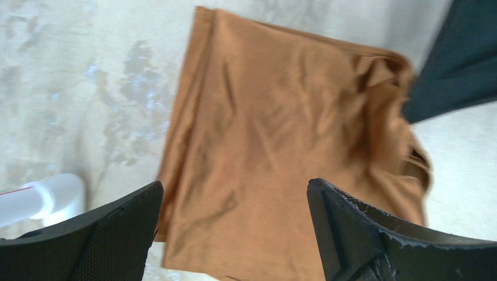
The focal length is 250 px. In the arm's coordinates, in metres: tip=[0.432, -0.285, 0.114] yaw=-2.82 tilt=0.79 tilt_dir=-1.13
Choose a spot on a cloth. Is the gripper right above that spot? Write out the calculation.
Cloth: at (287, 118)
Going straight down, the gripper lands at: (255, 163)
Error right in the image ≈ 0.030 m
Error up in the image ≈ 0.044 m
Image right, in the arm's axes = (cos(yaw), sin(yaw)) = (cos(-2.82), sin(-2.82)) = (-0.949, -0.316)
Image up, in the arm's axes = (-sin(yaw), cos(yaw)) = (0.316, -0.949)
Move = error right · image right + error up · image up = 0.030 · (-0.949, -0.316) + 0.044 · (0.316, -0.949) = (-0.015, -0.051) m
Target = tip + move = (0.432, -0.285) + (-0.015, -0.051) = (0.417, -0.336) m
Distance to move = √((-0.015)² + (-0.051)²) = 0.053 m
Lined up (within 0.02 m)? 0.053 ≥ 0.02, so no
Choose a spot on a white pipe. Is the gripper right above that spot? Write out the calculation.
White pipe: at (48, 198)
Going straight down, the gripper lands at: (255, 163)
Error right in the image ≈ -0.174 m
Error up in the image ≈ -0.028 m
Image right, in the arm's axes = (cos(yaw), sin(yaw)) = (cos(-2.82), sin(-2.82)) = (-0.949, -0.316)
Image up, in the arm's axes = (-sin(yaw), cos(yaw)) = (0.316, -0.949)
Move = error right · image right + error up · image up = -0.174 · (-0.949, -0.316) + (-0.028) · (0.316, -0.949) = (0.156, 0.082) m
Target = tip + move = (0.432, -0.285) + (0.156, 0.082) = (0.588, -0.203) m
Distance to move = √(0.156² + 0.082²) = 0.176 m
Lined up (within 0.02 m)? 0.176 ≥ 0.02, so no
